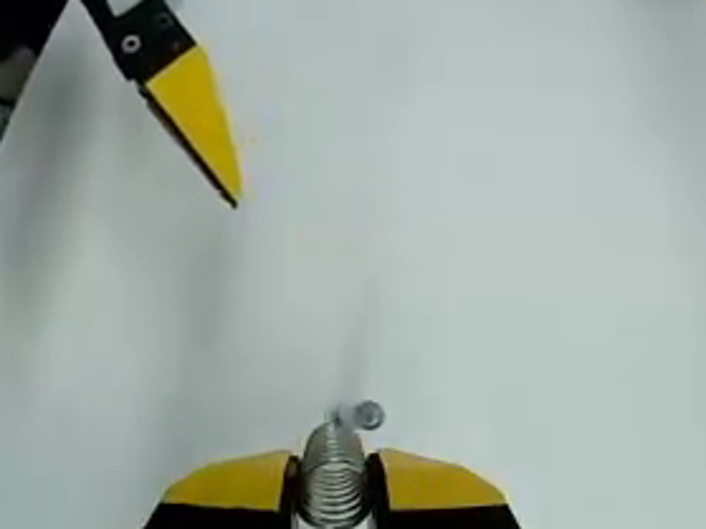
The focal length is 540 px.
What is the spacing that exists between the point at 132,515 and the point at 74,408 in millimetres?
57

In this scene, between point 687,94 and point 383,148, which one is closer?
point 383,148

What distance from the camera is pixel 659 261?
292 mm

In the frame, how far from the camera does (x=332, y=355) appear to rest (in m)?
0.25

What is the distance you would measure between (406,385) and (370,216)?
0.283ft

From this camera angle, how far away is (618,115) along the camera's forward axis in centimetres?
31.7

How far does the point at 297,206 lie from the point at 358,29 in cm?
12.2

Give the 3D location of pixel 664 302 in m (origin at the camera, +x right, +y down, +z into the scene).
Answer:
(0.189, 0.026, 0.286)

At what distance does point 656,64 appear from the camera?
0.34m

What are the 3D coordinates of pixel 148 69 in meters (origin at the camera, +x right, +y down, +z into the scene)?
(-0.060, -0.057, 0.142)

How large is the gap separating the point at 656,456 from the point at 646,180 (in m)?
0.17

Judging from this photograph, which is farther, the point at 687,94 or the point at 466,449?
the point at 687,94

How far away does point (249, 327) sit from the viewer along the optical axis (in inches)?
9.73

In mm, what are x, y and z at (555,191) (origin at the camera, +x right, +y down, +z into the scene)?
(117, -41, 292)

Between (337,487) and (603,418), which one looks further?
(603,418)

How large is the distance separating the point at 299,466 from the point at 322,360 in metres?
0.13

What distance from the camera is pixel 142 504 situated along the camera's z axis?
21.7cm

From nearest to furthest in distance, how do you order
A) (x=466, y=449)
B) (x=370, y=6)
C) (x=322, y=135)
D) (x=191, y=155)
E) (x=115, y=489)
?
1. (x=191, y=155)
2. (x=115, y=489)
3. (x=466, y=449)
4. (x=322, y=135)
5. (x=370, y=6)

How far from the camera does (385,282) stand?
0.26 metres

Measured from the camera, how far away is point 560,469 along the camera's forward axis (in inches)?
9.84

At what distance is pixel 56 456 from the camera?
0.21m

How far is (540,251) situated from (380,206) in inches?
3.60

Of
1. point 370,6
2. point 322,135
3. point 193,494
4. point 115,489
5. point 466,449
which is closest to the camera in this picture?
point 193,494
